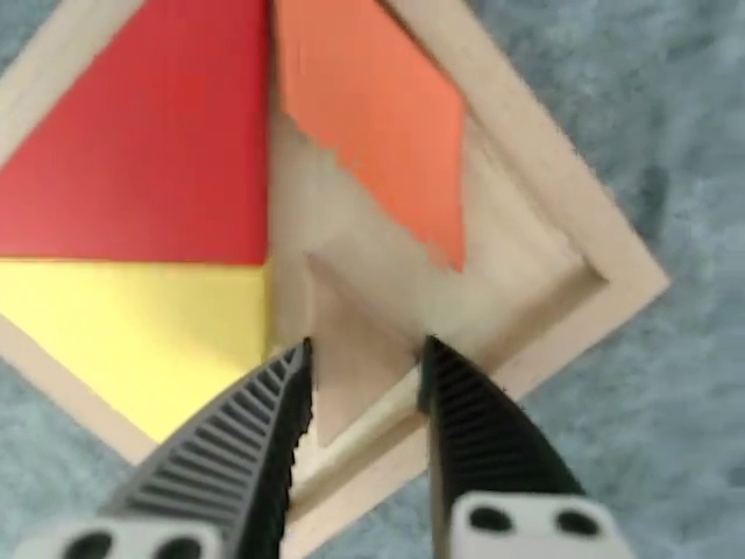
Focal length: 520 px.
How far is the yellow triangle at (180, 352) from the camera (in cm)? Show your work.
Actual size ≈ 5.2 cm
Opposite edges: (42, 349), (265, 354)
Apparent size = √((265 − 42)² + (354 − 349)²) = 223 px
Depth = focal length × actual size ÷ apparent size = 520 × 5.2 ÷ 223 = 12.1 cm
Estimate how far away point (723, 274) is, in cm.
12.1
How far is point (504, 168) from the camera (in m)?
0.112
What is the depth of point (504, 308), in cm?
12.4
